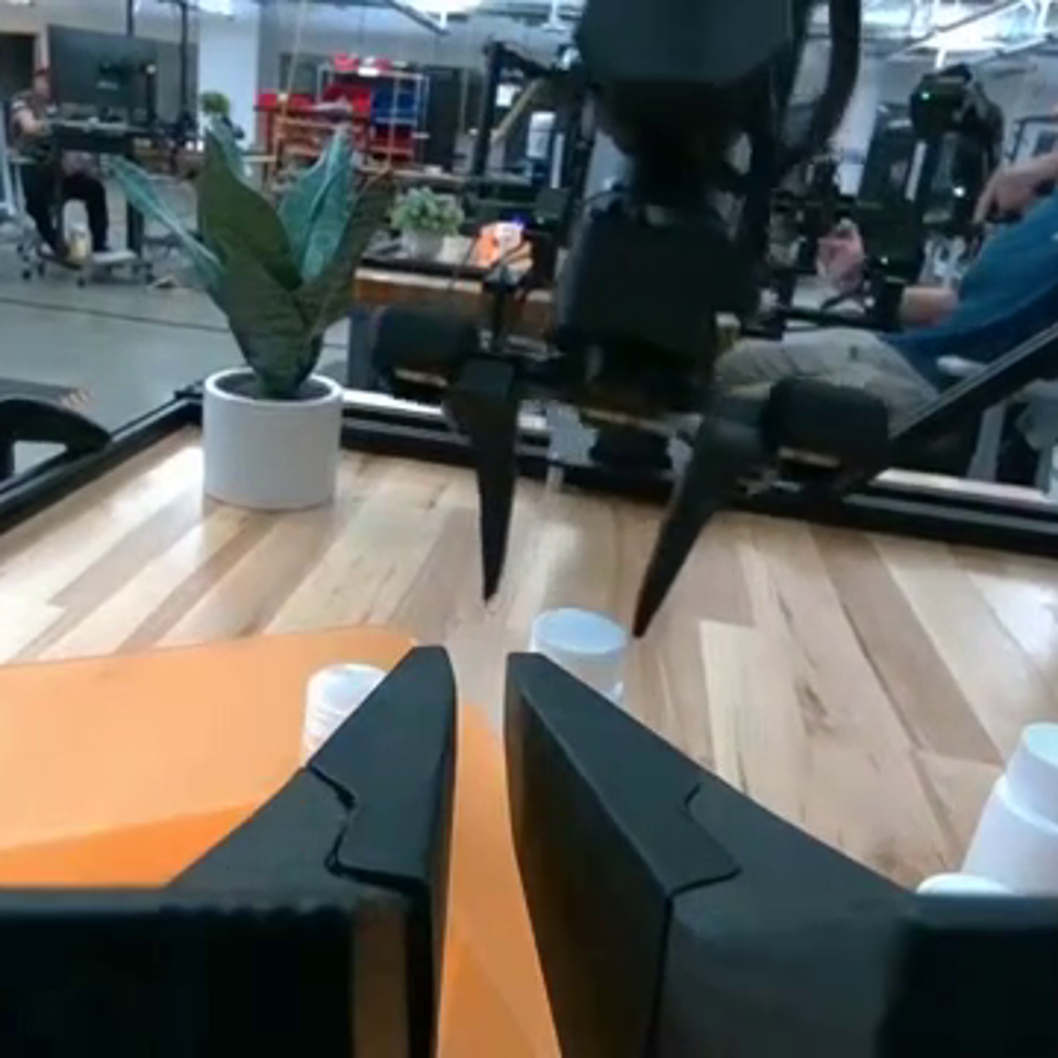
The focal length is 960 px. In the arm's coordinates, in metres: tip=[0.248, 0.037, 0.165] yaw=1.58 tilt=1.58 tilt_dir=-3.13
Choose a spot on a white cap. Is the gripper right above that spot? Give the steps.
White cap: pixel (580, 636)
Going straight down, the gripper lands: below the image
Gap right in the image ≈ 0.061 m
Gap up in the image ≈ 0.215 m
Image right, in the arm's axes = (cos(yaw), sin(yaw)) = (cos(1.58), sin(1.58)) = (-0.009, 1.000)
Image up, in the arm's axes = (-sin(yaw), cos(yaw)) = (-1.000, -0.009)
Move = gap right · image right + gap up · image up = 0.061 · (-0.009, 1.000) + 0.215 · (-1.000, -0.009) = (-0.216, 0.059) m
New position = tip + move = (0.248, 0.037) + (-0.216, 0.059) = (0.032, 0.096) m
Distance to move = √((-0.216)² + 0.059²) = 0.224 m
Lined up (within 0.02 m)? 0.224 ≥ 0.02, so no
